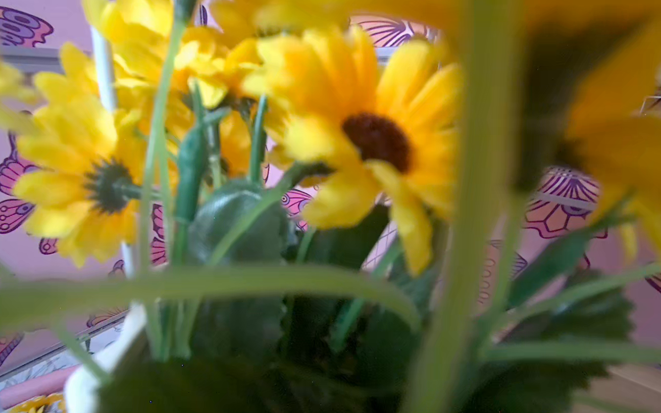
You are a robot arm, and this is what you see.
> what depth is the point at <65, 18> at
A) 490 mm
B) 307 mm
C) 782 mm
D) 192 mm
A
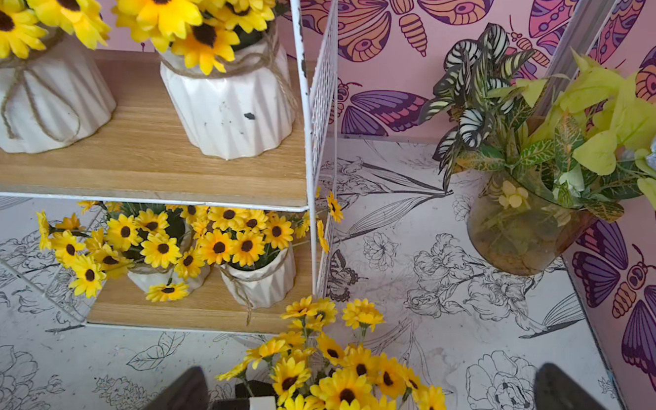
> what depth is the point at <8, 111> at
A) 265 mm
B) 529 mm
A
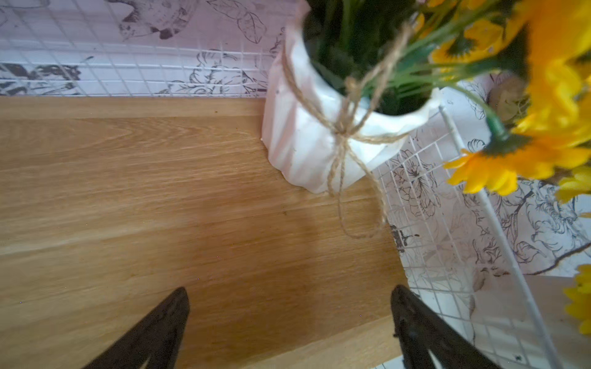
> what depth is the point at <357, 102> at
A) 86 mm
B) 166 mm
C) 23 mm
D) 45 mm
A
